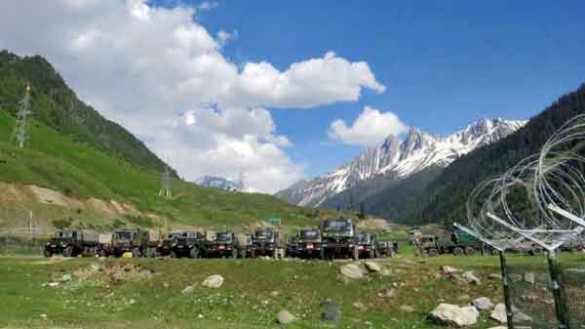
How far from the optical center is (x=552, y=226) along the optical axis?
1348 centimetres

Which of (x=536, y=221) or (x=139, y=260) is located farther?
(x=139, y=260)

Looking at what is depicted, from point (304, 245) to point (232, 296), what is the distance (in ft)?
51.2

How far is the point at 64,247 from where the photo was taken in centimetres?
4994

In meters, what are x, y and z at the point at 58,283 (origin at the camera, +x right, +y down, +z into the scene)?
(-13.66, 6.96, 31.09)

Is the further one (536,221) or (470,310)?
(470,310)

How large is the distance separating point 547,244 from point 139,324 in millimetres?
14010

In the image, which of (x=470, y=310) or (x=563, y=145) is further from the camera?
(x=470, y=310)

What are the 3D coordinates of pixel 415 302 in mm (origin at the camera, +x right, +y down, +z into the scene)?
(5984, 6670, 25797)

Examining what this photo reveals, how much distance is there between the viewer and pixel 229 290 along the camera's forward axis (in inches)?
1120

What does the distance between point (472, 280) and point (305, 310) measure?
9152 mm

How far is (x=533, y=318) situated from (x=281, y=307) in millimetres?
13632

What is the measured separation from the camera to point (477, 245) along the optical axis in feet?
185

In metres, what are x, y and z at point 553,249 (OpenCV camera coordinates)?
(5.19, 1.69, 10.58)

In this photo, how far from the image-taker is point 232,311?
80.0 ft

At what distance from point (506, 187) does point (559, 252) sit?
41251mm

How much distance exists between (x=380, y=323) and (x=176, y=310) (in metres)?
9.25

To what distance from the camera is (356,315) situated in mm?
24203

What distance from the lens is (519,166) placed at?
13.1 metres

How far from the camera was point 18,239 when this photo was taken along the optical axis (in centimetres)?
5747

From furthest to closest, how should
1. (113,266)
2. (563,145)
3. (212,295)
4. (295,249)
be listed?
(295,249) > (113,266) > (212,295) > (563,145)

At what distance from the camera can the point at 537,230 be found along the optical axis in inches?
368

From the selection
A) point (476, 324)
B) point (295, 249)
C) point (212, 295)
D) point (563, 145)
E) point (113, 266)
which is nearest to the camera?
point (563, 145)
